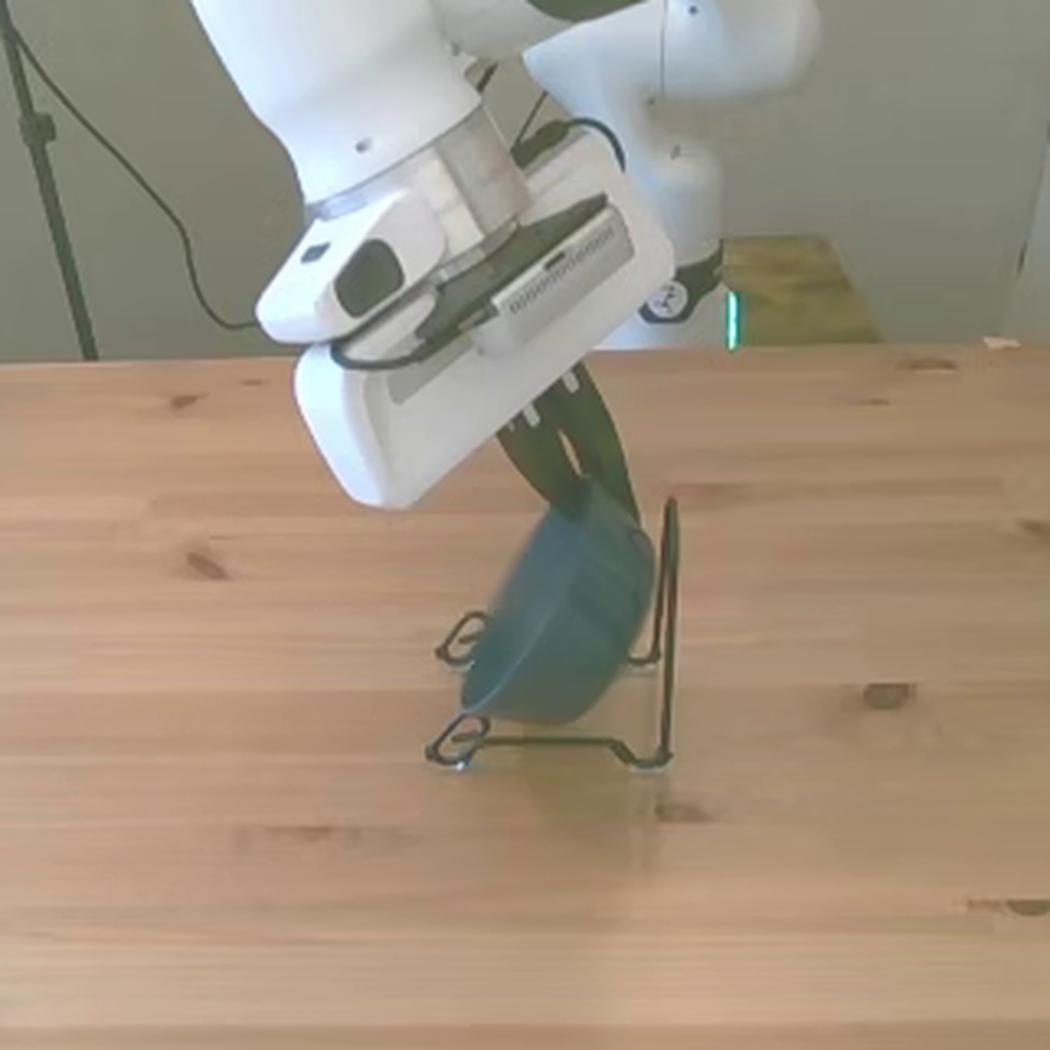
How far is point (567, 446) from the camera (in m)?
0.610
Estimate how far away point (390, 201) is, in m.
0.530
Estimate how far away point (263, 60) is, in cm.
51.3
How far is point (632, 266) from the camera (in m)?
0.616
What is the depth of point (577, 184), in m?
0.597
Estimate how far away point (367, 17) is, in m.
0.509
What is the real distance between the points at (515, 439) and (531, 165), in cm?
12.9
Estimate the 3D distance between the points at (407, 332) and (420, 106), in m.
0.093
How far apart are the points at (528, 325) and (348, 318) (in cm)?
9.9
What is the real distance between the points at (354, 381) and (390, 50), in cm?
13.3
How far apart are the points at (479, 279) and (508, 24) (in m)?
0.109
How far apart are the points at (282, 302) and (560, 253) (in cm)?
13.5
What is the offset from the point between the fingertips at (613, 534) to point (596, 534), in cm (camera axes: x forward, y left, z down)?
-1.4, 0.9, -0.1
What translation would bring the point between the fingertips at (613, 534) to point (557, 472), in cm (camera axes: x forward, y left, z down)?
-3.3, 3.0, -3.2
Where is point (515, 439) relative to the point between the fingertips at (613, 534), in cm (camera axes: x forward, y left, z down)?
-4.5, 5.0, -4.7
